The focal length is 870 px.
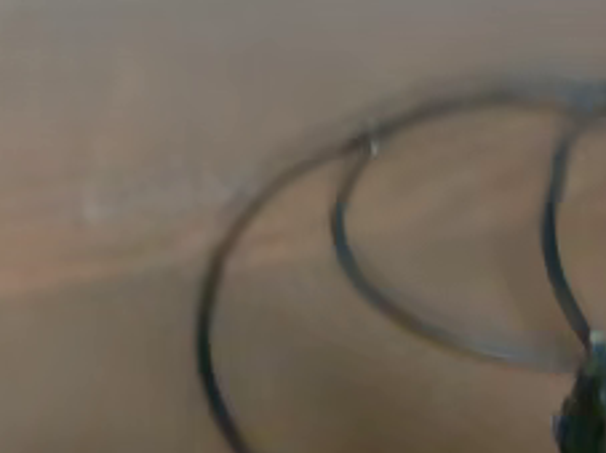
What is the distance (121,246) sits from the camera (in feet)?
1.135

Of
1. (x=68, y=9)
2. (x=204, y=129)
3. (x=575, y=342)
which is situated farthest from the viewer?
(x=68, y=9)

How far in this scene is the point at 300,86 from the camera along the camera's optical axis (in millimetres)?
435

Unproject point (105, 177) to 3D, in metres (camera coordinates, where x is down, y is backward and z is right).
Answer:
(-0.021, -0.376, -0.087)

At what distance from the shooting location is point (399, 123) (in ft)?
1.357

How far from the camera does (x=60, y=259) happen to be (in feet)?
1.112

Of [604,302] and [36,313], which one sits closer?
[36,313]

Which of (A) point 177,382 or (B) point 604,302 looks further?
(B) point 604,302

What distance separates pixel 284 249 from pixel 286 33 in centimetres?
16.5

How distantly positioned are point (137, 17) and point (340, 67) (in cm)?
12.1

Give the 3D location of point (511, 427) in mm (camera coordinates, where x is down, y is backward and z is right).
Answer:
(62, -301, 62)

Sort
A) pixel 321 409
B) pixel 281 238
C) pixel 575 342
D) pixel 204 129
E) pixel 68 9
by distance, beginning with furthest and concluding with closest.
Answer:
pixel 68 9 > pixel 204 129 > pixel 281 238 > pixel 575 342 > pixel 321 409

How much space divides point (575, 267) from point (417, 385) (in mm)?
86

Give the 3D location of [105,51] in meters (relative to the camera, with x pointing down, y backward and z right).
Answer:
(-0.094, -0.452, -0.106)

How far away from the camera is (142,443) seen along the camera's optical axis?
0.930 feet

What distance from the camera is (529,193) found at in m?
0.384

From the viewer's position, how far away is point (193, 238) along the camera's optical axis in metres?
0.353

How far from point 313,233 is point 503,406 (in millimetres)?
95

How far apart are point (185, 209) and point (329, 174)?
6.5 centimetres

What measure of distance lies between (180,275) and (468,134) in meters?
0.154

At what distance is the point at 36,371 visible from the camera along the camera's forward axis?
0.980 feet

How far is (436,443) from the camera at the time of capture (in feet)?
0.965
